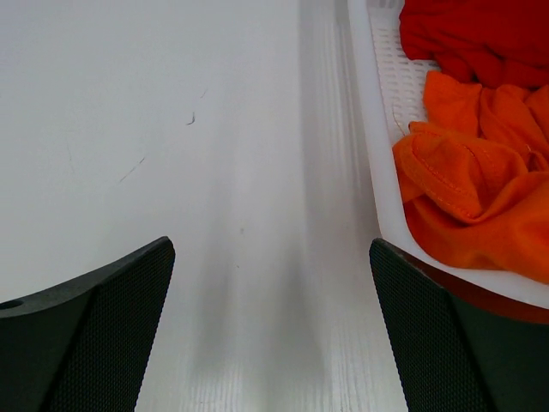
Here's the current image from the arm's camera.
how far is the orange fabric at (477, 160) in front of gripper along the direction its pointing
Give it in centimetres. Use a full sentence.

Moving straight along its axis, the tool tip reaches the level of the orange fabric at (477, 160) after 9 cm.

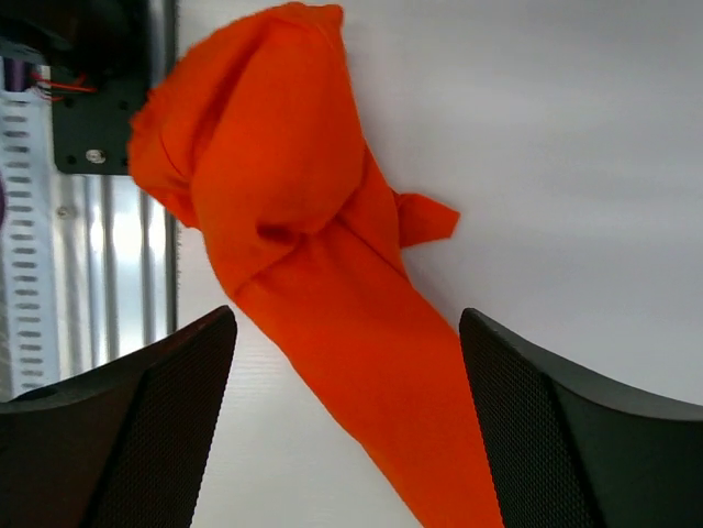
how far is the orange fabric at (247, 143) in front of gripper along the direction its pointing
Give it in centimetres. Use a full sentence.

Moving straight along its axis, the tool tip reaches the level of the orange fabric at (247, 143) after 14 cm.

